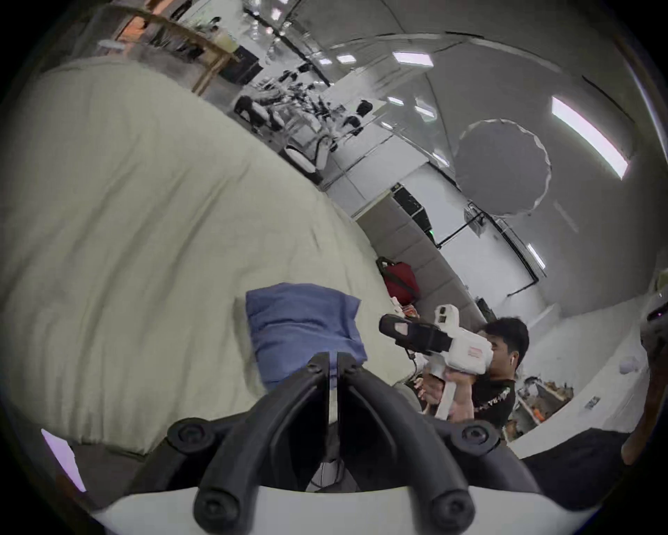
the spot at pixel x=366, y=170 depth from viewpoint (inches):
123.0
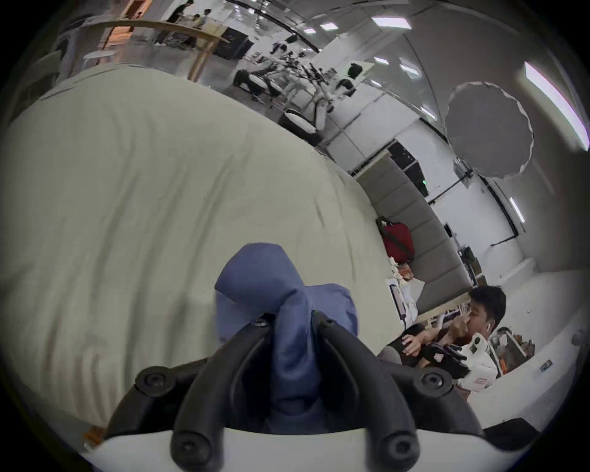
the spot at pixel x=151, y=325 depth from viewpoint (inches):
5.6
